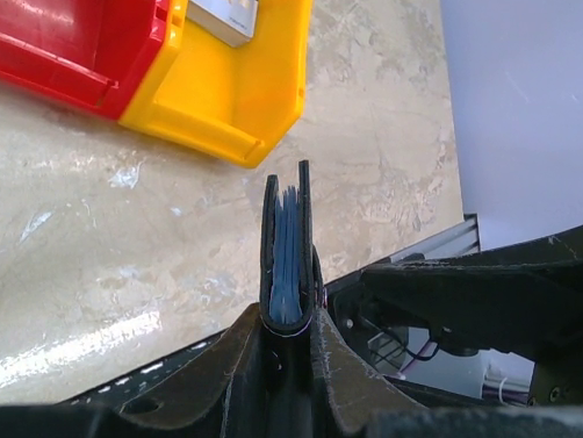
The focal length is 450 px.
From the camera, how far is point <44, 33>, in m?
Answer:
Its depth is about 0.302 meters.
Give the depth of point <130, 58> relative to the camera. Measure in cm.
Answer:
Maybe 28.4 centimeters.
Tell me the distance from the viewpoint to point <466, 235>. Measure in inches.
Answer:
Point <466, 235> sits about 29.0 inches away.
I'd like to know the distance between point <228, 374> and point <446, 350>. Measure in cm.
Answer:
Approximately 47.9 centimeters.
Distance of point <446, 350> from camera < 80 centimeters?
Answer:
yes
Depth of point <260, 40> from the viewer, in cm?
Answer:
About 39.7 centimeters.
